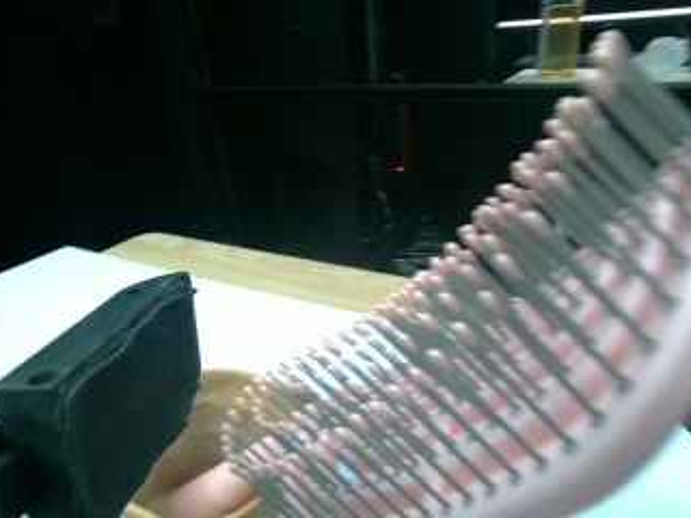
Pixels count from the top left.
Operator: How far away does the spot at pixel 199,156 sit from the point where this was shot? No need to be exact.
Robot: Approximately 4 feet.
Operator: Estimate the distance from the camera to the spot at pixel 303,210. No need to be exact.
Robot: Approximately 5 feet.
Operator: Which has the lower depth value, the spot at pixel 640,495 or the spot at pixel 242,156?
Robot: The spot at pixel 640,495.
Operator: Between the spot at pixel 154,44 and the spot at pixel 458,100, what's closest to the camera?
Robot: The spot at pixel 458,100.
